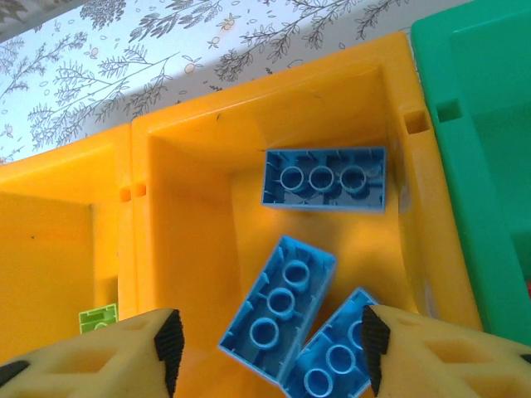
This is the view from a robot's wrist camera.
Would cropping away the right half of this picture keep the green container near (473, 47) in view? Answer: No
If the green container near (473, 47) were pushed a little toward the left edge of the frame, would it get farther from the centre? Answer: No
